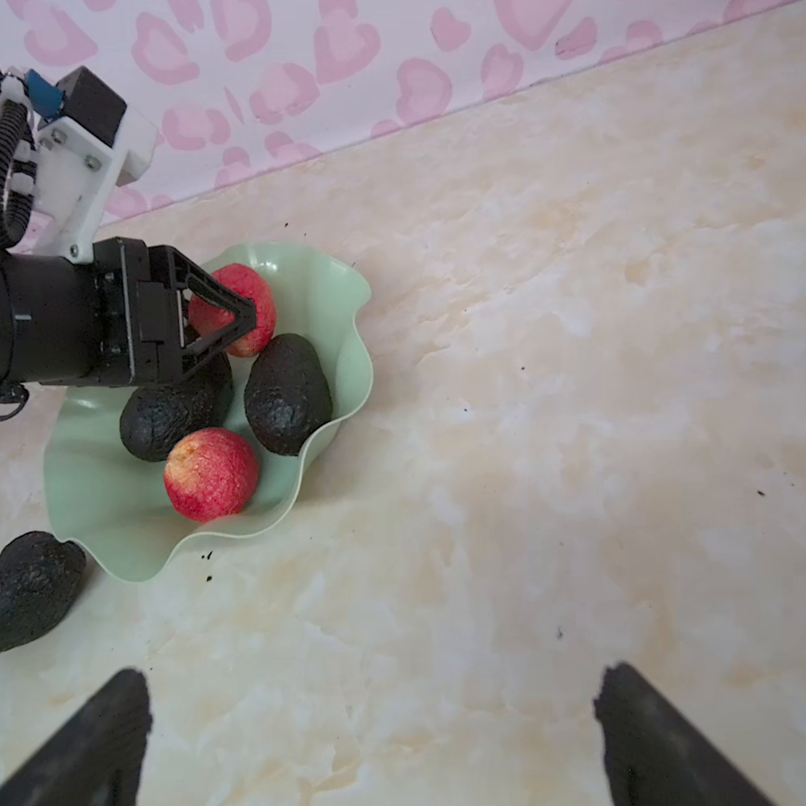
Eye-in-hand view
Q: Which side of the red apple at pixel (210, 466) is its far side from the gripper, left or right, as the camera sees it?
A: Left
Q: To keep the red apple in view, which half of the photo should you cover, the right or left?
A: Right
